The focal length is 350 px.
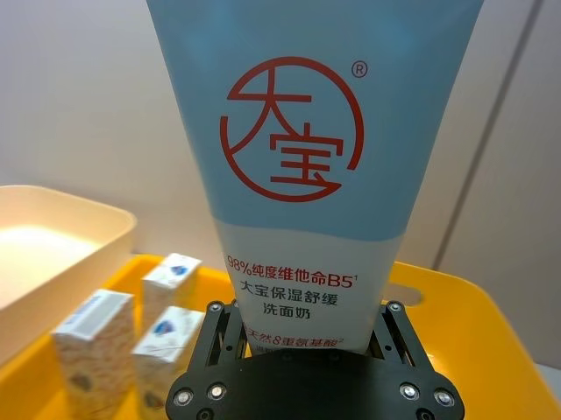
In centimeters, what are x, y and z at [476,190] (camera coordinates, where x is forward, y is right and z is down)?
(42.1, 23.9, -2.4)

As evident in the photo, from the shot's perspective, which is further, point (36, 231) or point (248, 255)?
point (36, 231)

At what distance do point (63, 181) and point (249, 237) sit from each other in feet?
1.843

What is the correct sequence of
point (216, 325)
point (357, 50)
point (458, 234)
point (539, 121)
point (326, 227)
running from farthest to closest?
point (458, 234) > point (539, 121) > point (216, 325) > point (326, 227) > point (357, 50)

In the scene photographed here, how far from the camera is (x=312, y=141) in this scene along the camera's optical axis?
83 mm

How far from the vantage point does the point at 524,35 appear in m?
0.355

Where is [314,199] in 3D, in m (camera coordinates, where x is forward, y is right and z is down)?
(0.090, 0.008, -0.003)

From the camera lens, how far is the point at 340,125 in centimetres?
8.0

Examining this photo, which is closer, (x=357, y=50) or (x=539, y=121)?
(x=357, y=50)

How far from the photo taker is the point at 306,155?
85 mm

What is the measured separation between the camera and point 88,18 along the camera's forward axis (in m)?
0.440

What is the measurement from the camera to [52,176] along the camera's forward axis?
1.795ft

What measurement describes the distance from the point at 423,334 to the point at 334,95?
0.459m

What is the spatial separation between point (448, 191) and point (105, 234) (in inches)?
19.68

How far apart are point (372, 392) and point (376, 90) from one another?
9.1 centimetres

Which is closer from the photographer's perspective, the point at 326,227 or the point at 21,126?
the point at 326,227

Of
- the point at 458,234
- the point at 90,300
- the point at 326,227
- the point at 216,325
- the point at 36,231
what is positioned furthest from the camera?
the point at 36,231

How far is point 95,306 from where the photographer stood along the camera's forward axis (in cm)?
29.8

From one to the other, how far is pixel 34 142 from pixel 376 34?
0.616 metres

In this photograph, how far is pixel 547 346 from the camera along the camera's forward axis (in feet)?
1.558

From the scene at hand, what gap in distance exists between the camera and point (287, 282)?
10.7cm

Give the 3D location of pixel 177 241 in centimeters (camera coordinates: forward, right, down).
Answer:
(54.1, -16.4, 5.1)

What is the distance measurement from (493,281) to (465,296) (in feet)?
0.223
